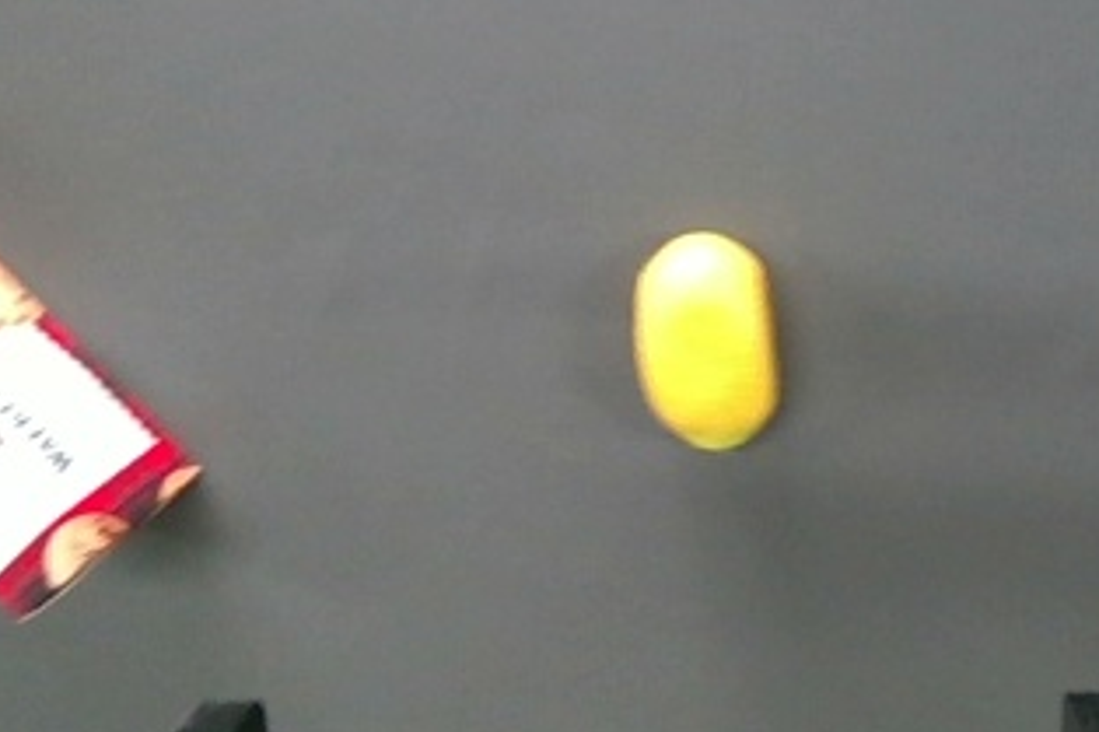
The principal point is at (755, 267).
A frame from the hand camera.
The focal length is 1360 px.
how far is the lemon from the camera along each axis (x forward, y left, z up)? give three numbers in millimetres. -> (510, 17, -27)
